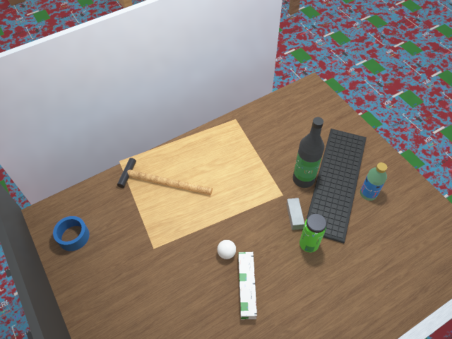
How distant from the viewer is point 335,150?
1.523 meters

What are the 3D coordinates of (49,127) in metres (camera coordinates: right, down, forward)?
(-0.651, -0.155, 1.590)

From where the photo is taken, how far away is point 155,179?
4.772 ft

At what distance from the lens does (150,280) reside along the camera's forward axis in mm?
1282

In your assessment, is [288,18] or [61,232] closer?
[61,232]

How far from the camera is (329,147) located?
153.0 centimetres

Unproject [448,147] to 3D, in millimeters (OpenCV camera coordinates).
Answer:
(1302, -126, 2526)

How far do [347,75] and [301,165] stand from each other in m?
1.716

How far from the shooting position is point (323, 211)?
1.390m

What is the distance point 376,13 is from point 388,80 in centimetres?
69.8

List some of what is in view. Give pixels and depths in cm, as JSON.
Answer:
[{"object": "hammer", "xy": [158, 179], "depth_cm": 145.3}, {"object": "box", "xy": [247, 286], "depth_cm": 123.4}]

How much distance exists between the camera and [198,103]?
6.401 feet

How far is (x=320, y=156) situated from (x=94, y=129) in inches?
35.95

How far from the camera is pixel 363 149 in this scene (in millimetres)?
1527

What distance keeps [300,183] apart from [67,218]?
2.481 feet

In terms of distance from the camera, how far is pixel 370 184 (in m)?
1.361

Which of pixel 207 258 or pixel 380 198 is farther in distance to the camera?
pixel 380 198

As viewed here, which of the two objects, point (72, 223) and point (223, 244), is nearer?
point (223, 244)
